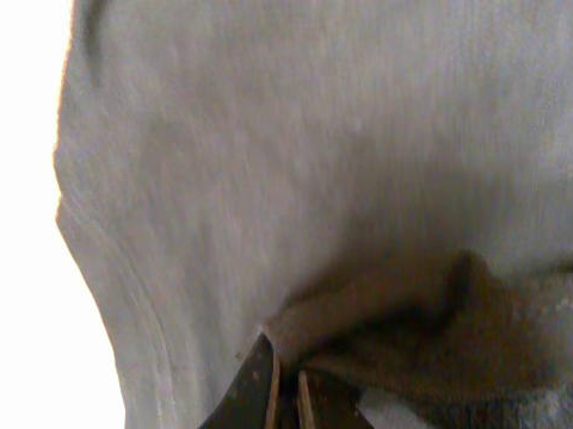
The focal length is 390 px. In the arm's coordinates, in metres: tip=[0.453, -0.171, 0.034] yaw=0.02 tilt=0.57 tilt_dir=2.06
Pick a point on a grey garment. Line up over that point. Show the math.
Grey garment: at (305, 136)
Spot straight below the gripper: (314, 326)
Offset right in the picture: about -0.006 m
Offset up in the picture: about 0.063 m
Picture right, in the arm's axes = (cos(yaw), sin(yaw)) = (cos(0.02), sin(0.02)) = (1.000, 0.020)
Picture up, in the arm's axes = (-sin(yaw), cos(yaw)) = (-0.020, 1.000)
Move = offset right * picture right + offset up * picture up = -0.006 * (1.000, 0.020) + 0.063 * (-0.020, 1.000) = (-0.007, 0.063) m
Goal = tip + move = (0.453, -0.171) + (-0.007, 0.063) = (0.446, -0.108) m
Length of the move = sqrt((-0.007)^2 + 0.063^2) = 0.063 m
Lined up before moving (within 0.02 m)? 0.063 >= 0.02, so no
